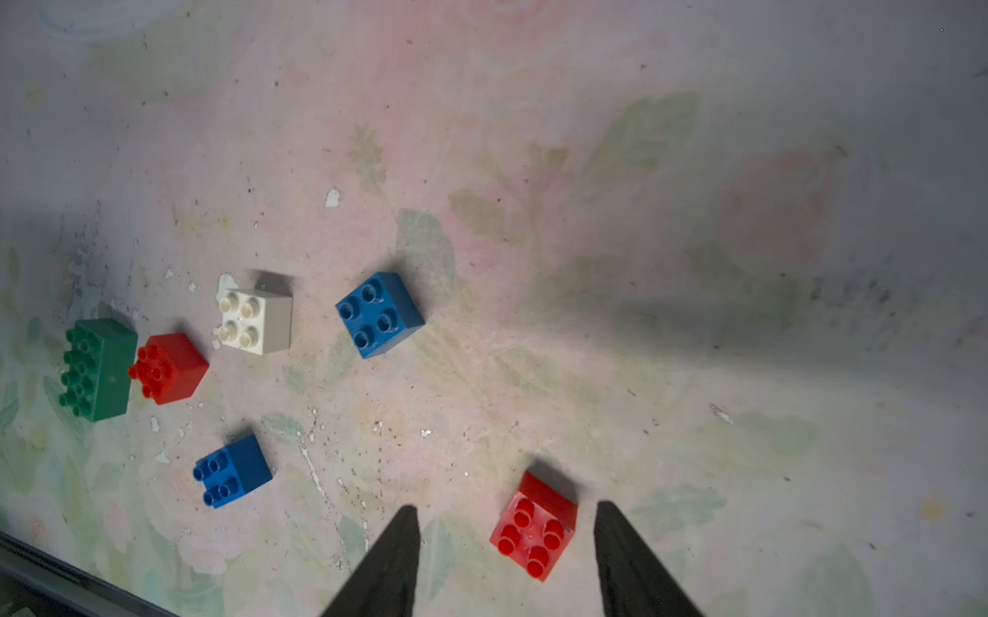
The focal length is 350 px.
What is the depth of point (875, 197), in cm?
13.7
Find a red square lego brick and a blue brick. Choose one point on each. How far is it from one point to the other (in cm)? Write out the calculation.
Red square lego brick: pixel (536, 528), depth ≈ 16.7 cm
Blue brick: pixel (378, 311), depth ≈ 18.0 cm
Difference in the image plane ≈ 12.6 cm
Depth difference = 18.0 − 16.7 = 1.3 cm
Distance = √(difference in the image plane² + depth difference²) = √(12.6² + 1.3²) = 12.7 cm
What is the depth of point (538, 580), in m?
0.189
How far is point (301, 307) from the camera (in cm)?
21.9
